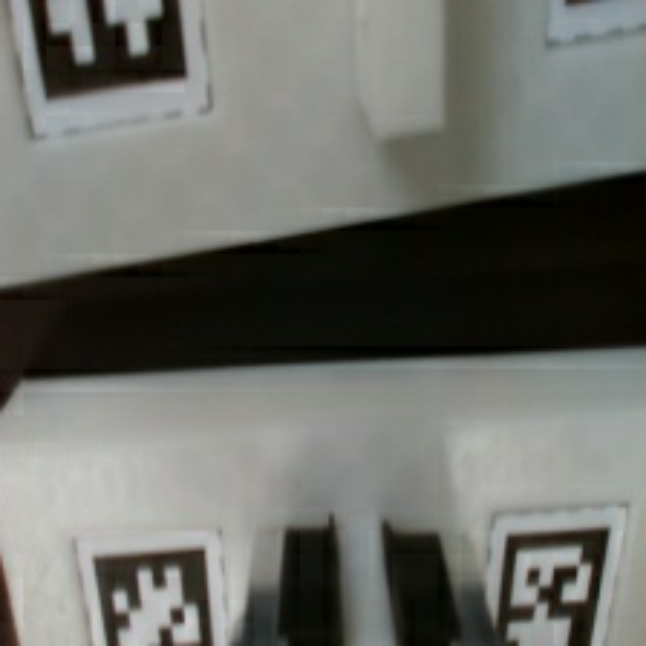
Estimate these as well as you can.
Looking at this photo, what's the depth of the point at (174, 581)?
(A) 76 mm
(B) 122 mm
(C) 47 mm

(A)

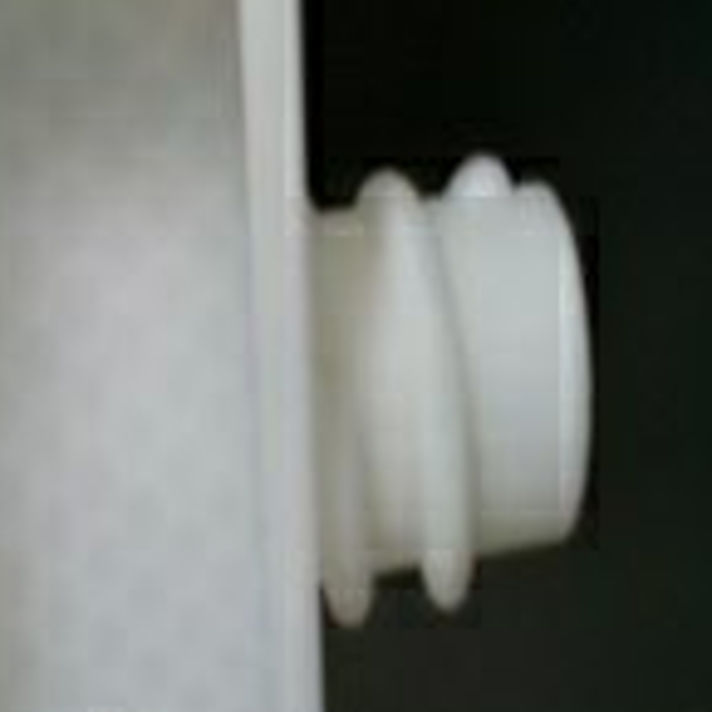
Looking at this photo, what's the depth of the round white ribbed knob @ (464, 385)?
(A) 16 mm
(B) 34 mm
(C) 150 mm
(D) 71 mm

(D)

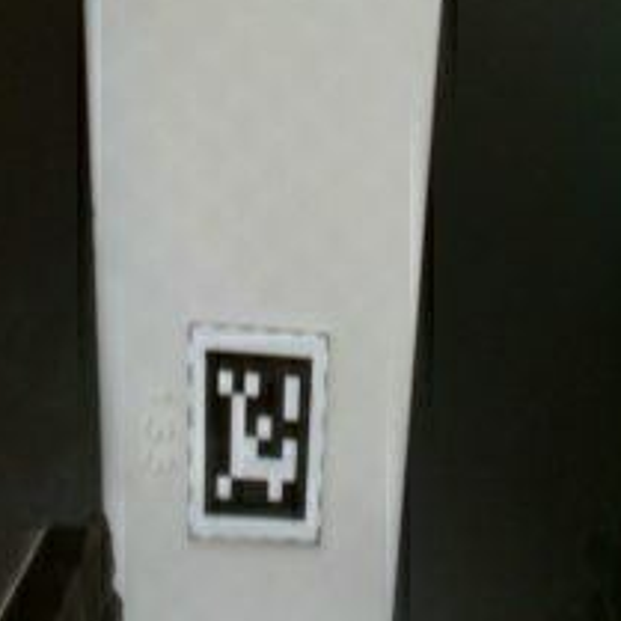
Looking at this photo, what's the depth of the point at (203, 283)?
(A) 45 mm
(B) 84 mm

(B)

